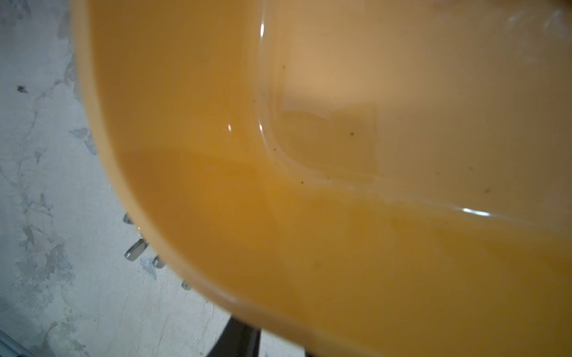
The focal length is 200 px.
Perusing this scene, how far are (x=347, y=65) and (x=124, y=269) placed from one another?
0.209m

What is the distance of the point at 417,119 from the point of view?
3.17 inches

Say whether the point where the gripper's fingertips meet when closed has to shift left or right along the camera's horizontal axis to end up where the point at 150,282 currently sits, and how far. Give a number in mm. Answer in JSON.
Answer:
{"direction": "left", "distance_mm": 103}

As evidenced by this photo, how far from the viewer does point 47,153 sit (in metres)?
0.171

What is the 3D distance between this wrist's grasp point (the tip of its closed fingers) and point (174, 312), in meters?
0.112

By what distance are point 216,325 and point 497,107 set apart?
18.8cm

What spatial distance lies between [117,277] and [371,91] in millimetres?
225

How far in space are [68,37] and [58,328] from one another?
0.267 meters

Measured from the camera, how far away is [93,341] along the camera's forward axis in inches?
7.71

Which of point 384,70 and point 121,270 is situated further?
point 121,270

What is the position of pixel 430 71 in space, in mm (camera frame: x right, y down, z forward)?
(56, -37, 76)

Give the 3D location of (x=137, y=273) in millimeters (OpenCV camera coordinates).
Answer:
(-115, 72, 160)

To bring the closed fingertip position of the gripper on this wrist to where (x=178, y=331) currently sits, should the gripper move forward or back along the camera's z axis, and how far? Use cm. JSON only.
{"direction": "forward", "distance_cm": 6.1}

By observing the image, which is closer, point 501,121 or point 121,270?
point 501,121

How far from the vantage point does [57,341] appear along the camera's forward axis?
21.8 centimetres

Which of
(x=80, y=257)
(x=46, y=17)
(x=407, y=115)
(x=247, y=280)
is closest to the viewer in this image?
(x=247, y=280)

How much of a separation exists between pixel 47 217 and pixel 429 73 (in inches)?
11.95

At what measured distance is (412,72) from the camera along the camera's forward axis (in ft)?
0.255

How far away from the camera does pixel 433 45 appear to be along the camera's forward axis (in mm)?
75

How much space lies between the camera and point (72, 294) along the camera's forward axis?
0.194 m

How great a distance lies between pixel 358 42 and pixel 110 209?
0.649 feet

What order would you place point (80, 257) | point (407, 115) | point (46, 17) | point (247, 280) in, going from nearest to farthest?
point (247, 280) → point (407, 115) → point (46, 17) → point (80, 257)

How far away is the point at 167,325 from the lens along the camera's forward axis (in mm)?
159

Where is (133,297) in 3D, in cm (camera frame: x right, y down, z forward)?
(-12.4, 9.4, 16.7)

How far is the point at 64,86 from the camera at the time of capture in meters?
0.153

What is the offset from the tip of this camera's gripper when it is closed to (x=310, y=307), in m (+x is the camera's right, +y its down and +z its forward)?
(0.007, -0.015, -0.037)

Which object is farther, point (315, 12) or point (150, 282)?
point (150, 282)
